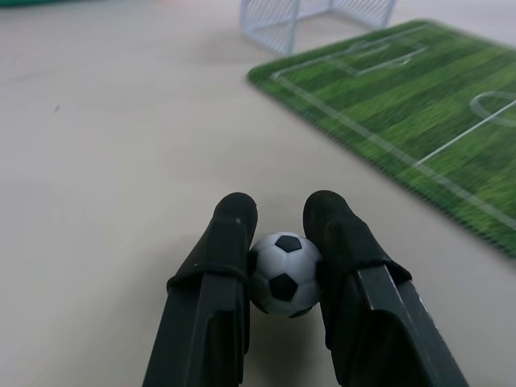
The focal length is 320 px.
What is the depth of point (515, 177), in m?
0.132
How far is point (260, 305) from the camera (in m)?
0.078
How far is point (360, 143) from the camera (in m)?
0.151
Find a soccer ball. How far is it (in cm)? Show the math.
Pixel: (282, 272)
Opposite edges: (284, 232), (284, 316)
Apparent size = 316 − 232 = 84 px
Actual size ≈ 2.1 cm
Distance = focal length × actual size ÷ apparent size = 320 × 2.1 ÷ 84 = 8.0 cm
